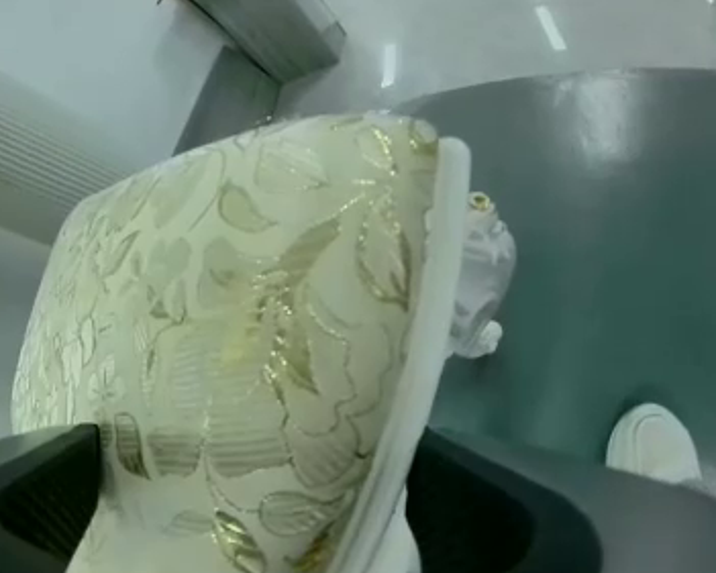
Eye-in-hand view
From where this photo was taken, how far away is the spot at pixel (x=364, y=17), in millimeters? 1264 mm
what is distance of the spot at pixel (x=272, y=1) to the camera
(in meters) 0.919 m
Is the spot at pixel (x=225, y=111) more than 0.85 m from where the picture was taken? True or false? True
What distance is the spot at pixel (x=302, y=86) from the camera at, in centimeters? 129.3 cm
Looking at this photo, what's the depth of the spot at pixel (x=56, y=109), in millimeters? 315 mm
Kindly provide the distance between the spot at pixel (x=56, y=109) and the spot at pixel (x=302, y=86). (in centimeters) 119.0 cm
